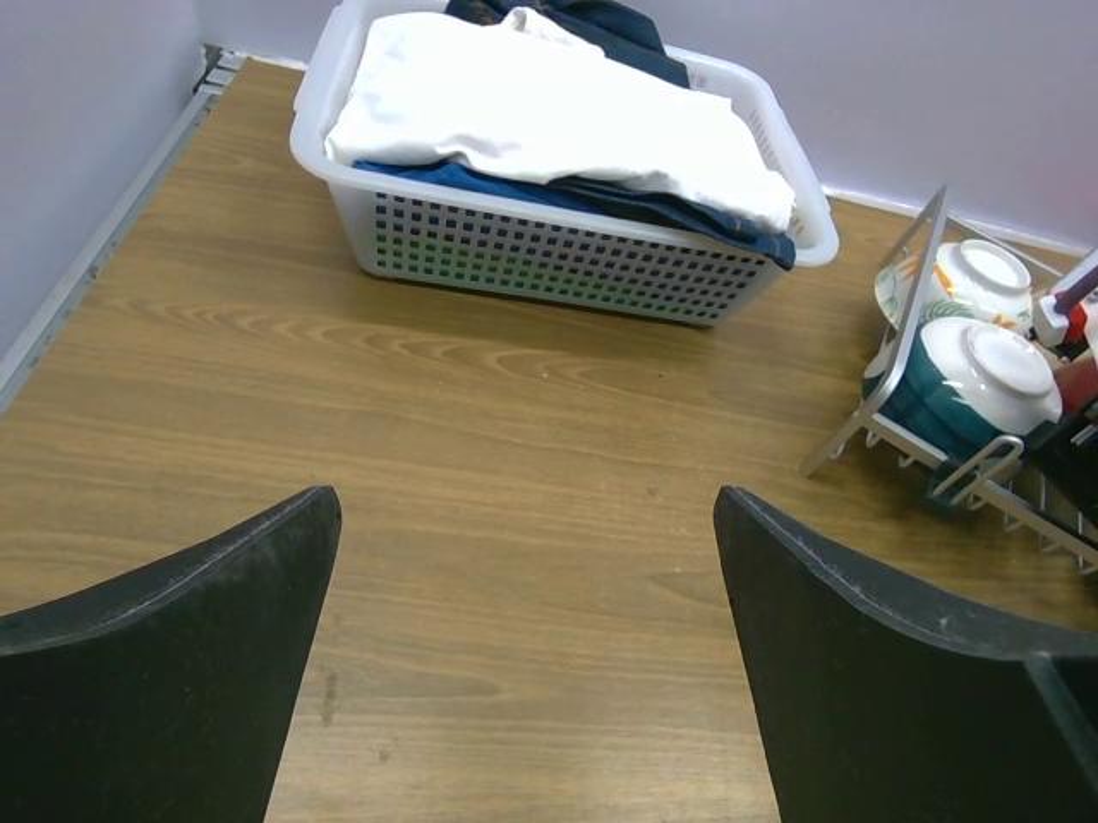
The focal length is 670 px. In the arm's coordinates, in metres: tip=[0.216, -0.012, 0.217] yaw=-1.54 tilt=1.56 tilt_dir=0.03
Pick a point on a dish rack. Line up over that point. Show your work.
Dish rack: at (989, 479)
Where the gripper would land: (436, 738)
Offset right in the picture ≈ 0.291 m
Offset up in the picture ≈ 0.133 m
Picture right, in the arm's axes = (cos(yaw), sin(yaw)) = (cos(-1.54), sin(-1.54)) = (0.031, -1.000)
Picture up, in the arm's axes = (-sin(yaw), cos(yaw)) = (1.000, 0.031)
Move = offset right × picture right + offset up × picture up = 0.291 × (0.031, -1.000) + 0.133 × (1.000, 0.031) = (0.142, -0.287) m
New position = tip + move = (0.216, -0.012) + (0.142, -0.287) = (0.358, -0.299) m
Length of the move = √(0.142² + (-0.287)²) = 0.320 m
Already lined up (within 0.02 m)? 0.320 ≥ 0.02, so no
